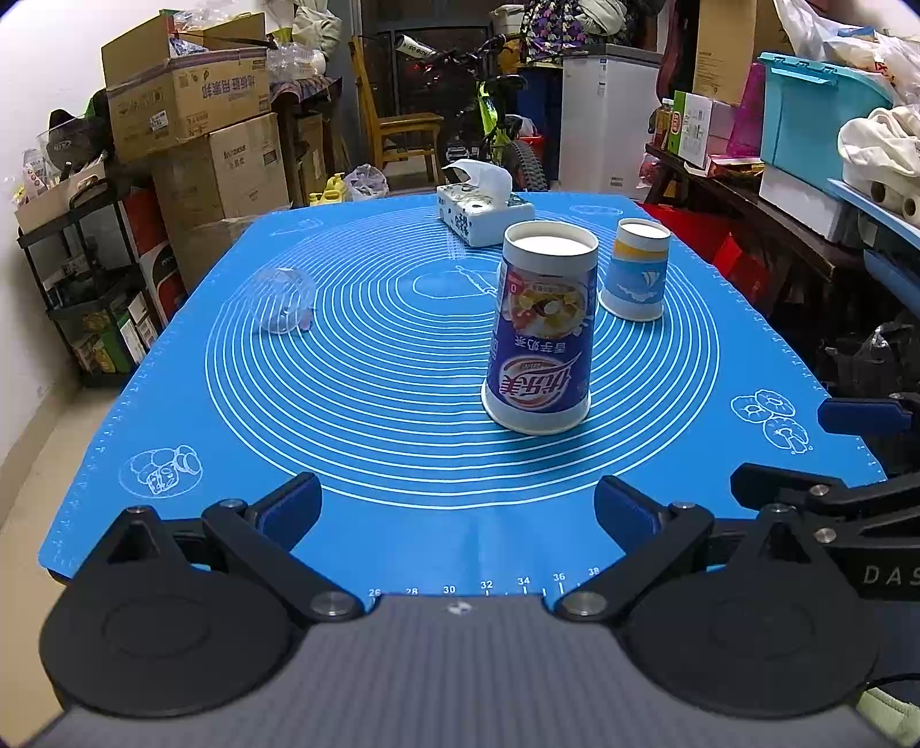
Prompt: Could you figure out which of the bicycle @ x=495, y=133 and the tall purple paper cup @ x=541, y=328 is farther away? Use a full sentence.
Response: Of the pair the bicycle @ x=495, y=133 and the tall purple paper cup @ x=541, y=328, the one farther out is the bicycle.

Prompt: distance camera the white tissue box @ x=483, y=213
Use a full sentence.
Response: Seen from the camera, the white tissue box @ x=483, y=213 lies at a depth of 487 mm.

Prompt: How far does the blue mat @ x=368, y=415 lie from the point of view of this shot? Use a full sentence.
Response: The depth of the blue mat @ x=368, y=415 is 300 mm.

Prompt: what length is the tall purple paper cup @ x=541, y=328
Use a full sentence.
Response: End to end, the tall purple paper cup @ x=541, y=328 spans about 138 mm.

Prompt: I'd like to know the width of the tall purple paper cup @ x=541, y=328. Use a full sentence.
Response: The tall purple paper cup @ x=541, y=328 is approximately 59 mm in width.

